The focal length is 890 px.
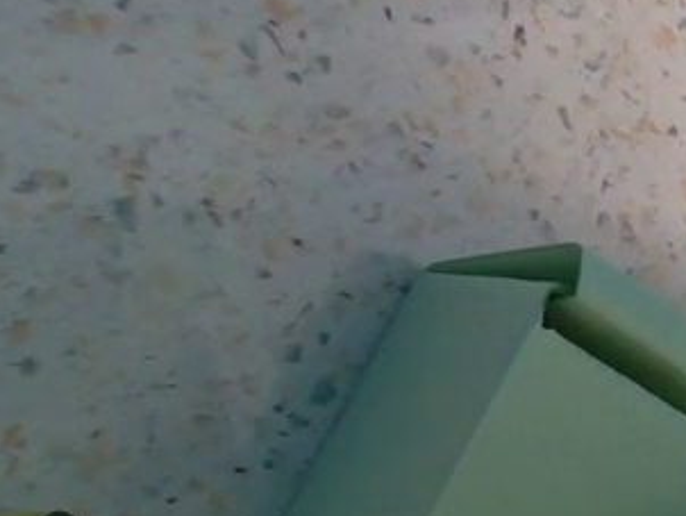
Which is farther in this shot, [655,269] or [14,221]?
[655,269]

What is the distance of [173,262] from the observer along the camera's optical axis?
0.118 m

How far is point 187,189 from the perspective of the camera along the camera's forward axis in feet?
0.390

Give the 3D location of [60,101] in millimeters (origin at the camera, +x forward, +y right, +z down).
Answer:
(115, -36, -20)

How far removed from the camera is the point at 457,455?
93 millimetres

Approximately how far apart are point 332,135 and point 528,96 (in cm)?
3.1

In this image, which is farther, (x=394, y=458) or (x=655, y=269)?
(x=655, y=269)

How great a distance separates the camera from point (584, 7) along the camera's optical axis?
0.438ft

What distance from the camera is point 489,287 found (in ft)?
0.350

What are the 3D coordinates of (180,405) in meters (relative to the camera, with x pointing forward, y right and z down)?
(0.118, -0.021, 0.019)

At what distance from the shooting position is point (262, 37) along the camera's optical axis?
0.121 metres

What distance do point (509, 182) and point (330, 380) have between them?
0.039m

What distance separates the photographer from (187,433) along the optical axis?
119mm

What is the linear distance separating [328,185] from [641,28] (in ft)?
0.188

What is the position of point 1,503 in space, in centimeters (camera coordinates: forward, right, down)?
(11.3, -4.2, 3.0)

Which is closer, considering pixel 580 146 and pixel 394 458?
pixel 394 458

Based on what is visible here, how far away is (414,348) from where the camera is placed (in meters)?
0.115

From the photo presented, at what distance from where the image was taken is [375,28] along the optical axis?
125mm

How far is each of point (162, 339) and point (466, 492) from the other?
46mm

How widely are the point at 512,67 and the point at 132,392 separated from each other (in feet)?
0.232
